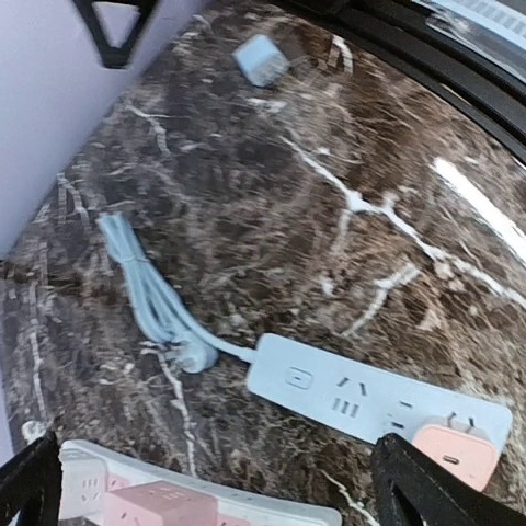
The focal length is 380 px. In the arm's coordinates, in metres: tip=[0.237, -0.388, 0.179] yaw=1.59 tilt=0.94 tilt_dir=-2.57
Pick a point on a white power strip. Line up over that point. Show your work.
White power strip: at (368, 402)
Spot straight below the gripper: (359, 417)
Offset right in the image: about 0.006 m
Offset up in the image: about 0.008 m
Image right, in the arm's axes = (cos(yaw), sin(yaw)) = (cos(1.59), sin(1.59)) = (-0.019, 1.000)
Image up, in the arm's axes = (-sin(yaw), cos(yaw)) = (-1.000, -0.019)
Move = offset right * image right + offset up * image up = 0.006 * (-0.019, 1.000) + 0.008 * (-1.000, -0.019) = (-0.008, 0.006) m
Target = tip + move = (0.237, -0.388) + (-0.008, 0.006) = (0.229, -0.382) m
Distance to move = sqrt((-0.008)^2 + 0.006^2) = 0.010 m
Lined up before the move (within 0.02 m)? 0.010 < 0.02, so yes
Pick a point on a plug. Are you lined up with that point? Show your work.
Plug: at (460, 448)
Spot straight below the gripper: (359, 417)
Offset right in the image: about 0.060 m
Offset up in the image: about -0.016 m
Image right, in the arm's axes = (cos(yaw), sin(yaw)) = (cos(1.59), sin(1.59)) = (-0.019, 1.000)
Image up, in the arm's axes = (-sin(yaw), cos(yaw)) = (-1.000, -0.019)
Move = offset right * image right + offset up * image up = 0.060 * (-0.019, 1.000) + (-0.016) * (-1.000, -0.019) = (0.015, 0.060) m
Target = tip + move = (0.237, -0.388) + (0.015, 0.060) = (0.252, -0.328) m
Distance to move = sqrt(0.015^2 + 0.060^2) = 0.062 m
Lined up (within 0.02 m)? 0.062 >= 0.02, so no
